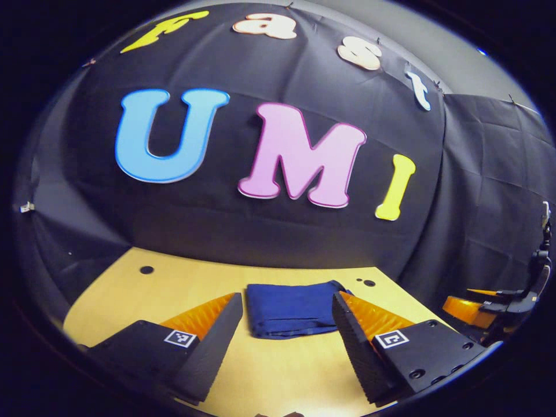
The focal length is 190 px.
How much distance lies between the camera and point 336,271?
66.5 cm

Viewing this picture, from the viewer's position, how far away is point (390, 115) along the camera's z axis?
1.487ft

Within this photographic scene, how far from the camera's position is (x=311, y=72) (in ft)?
1.237

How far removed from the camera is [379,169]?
517 millimetres

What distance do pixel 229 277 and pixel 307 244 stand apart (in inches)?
11.31

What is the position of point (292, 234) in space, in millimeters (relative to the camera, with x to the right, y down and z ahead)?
(46, 91, 569)

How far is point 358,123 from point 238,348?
0.724m

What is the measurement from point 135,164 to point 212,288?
18.01 inches

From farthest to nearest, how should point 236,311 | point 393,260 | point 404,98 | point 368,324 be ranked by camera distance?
point 393,260, point 404,98, point 236,311, point 368,324

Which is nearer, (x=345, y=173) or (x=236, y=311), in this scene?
(x=236, y=311)

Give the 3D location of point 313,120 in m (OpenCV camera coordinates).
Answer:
(0.091, -0.265, 0.435)

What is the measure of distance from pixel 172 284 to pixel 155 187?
0.322 m

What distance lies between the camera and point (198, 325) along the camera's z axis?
0.078 metres

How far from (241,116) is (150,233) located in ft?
1.641

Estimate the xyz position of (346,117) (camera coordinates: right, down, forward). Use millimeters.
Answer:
(189, -293, 441)

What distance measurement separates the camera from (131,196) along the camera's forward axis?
43.9cm

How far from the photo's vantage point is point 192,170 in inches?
17.25

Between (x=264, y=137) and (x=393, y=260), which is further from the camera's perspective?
(x=393, y=260)

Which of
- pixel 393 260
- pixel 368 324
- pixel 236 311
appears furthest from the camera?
pixel 393 260

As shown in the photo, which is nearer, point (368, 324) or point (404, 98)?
point (368, 324)

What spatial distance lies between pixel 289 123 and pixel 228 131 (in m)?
0.157

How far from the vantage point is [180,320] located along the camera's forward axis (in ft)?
0.261

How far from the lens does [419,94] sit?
42.3cm
